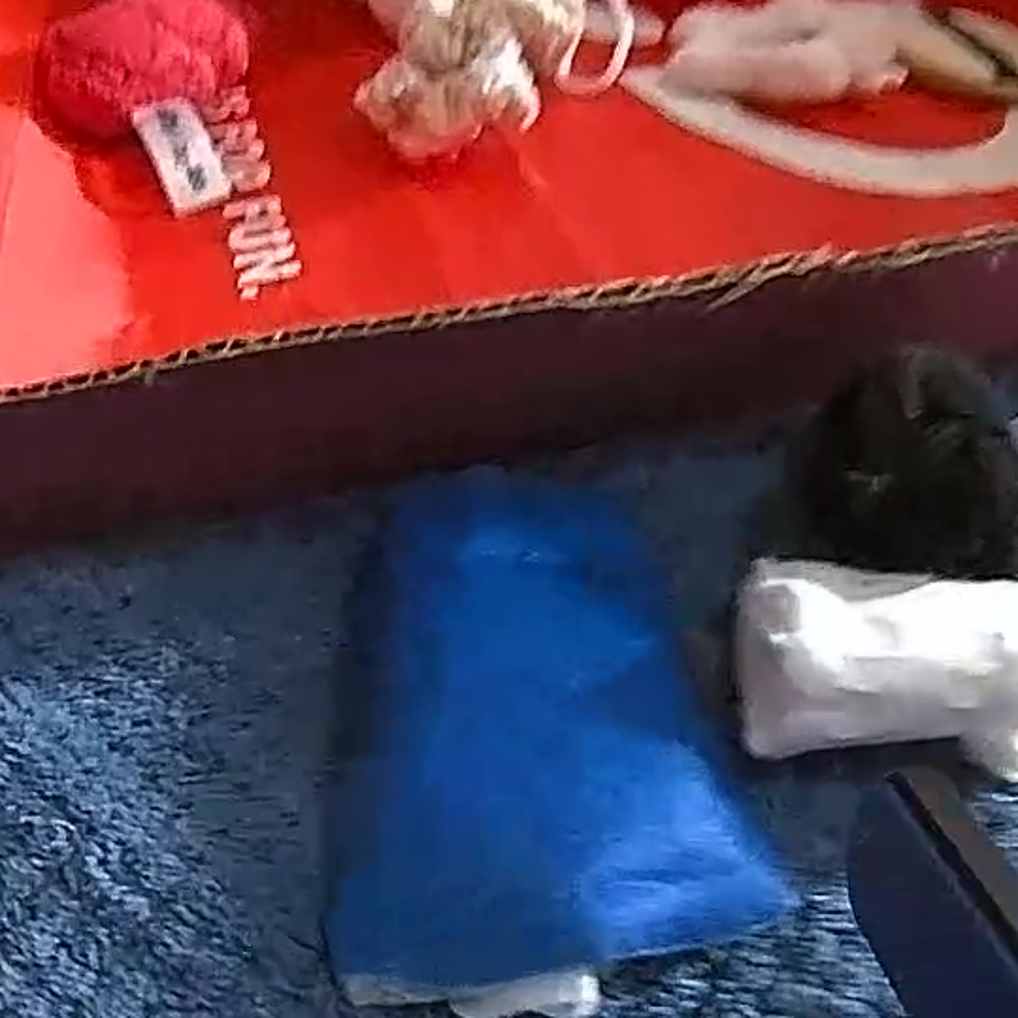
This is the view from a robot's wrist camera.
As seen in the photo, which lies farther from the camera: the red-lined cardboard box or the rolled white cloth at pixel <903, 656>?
The red-lined cardboard box
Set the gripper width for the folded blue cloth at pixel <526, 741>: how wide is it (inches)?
2.1 inches
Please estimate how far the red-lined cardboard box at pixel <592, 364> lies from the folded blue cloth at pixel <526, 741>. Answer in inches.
2.3 inches
